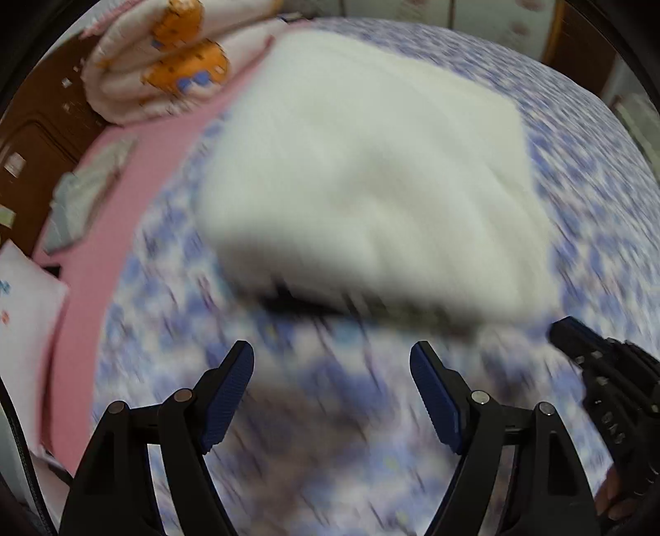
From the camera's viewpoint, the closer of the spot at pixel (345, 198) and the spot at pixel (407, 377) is the spot at pixel (345, 198).
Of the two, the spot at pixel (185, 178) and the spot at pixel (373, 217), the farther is the spot at pixel (185, 178).
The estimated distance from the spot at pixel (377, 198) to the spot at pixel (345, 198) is 21 millimetres.
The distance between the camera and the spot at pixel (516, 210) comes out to 160 millimetres.
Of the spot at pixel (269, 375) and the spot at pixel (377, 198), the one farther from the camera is the spot at pixel (269, 375).
